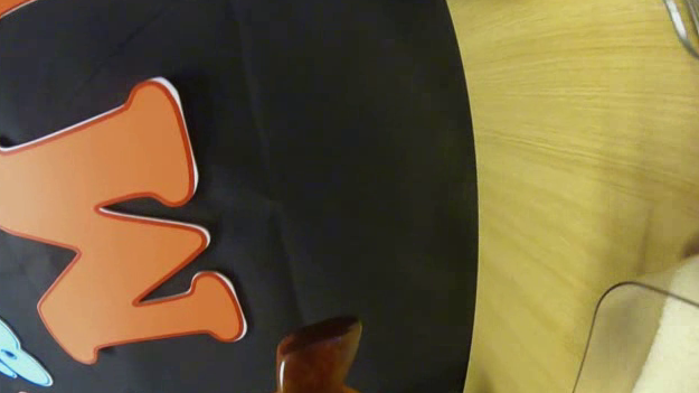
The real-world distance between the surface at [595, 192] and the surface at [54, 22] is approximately 65 cm.
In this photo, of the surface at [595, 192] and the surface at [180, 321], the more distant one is the surface at [180, 321].
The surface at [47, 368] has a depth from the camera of 41 cm.
